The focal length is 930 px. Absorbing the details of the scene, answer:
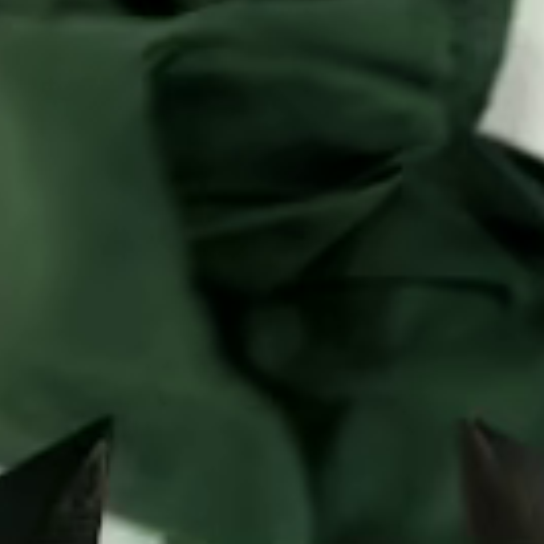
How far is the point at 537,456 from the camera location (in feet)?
0.565

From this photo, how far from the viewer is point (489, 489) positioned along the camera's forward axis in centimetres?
17.6

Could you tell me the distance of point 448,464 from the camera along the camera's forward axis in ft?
0.836

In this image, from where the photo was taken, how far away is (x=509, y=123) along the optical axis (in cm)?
26.0

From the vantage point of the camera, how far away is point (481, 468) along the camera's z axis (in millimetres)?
179

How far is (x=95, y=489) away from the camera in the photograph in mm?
181

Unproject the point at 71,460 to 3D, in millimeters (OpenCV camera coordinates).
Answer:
(-36, 34, 169)

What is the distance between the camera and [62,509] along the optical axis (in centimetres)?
16.1

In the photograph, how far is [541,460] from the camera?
17.0 centimetres

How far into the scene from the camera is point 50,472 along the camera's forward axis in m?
0.162

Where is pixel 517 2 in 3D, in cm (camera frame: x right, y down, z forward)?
(6.7, -7.4, 25.3)
